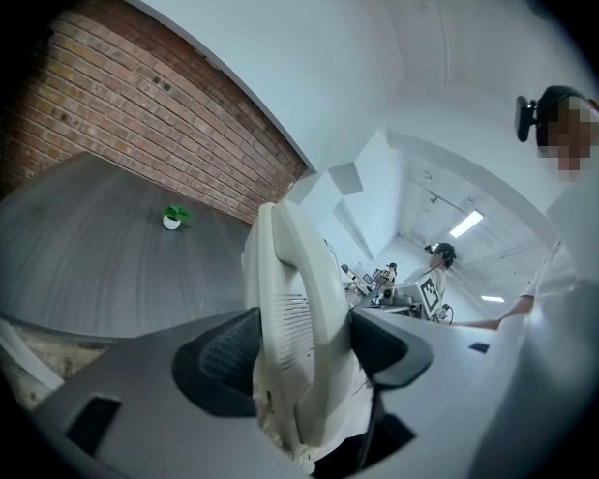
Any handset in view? yep
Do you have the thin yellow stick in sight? nope
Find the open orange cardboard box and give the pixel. I can't spot any open orange cardboard box.
